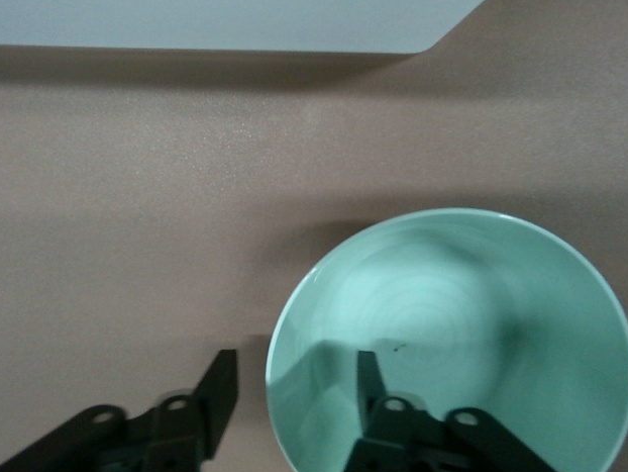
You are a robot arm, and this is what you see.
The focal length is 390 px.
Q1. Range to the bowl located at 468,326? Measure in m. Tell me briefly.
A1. From the lens, the bowl located at 468,326 is about 0.168 m away.

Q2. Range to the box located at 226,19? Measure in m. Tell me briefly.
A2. From the lens, the box located at 226,19 is about 0.120 m away.

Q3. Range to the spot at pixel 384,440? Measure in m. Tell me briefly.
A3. From the lens, the spot at pixel 384,440 is about 0.093 m away.

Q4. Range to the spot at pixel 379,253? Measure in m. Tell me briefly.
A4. From the lens, the spot at pixel 379,253 is about 0.165 m away.

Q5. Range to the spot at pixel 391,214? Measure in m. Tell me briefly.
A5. From the lens, the spot at pixel 391,214 is about 0.166 m away.

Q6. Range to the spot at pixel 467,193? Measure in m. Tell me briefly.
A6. From the lens, the spot at pixel 467,193 is about 0.161 m away.

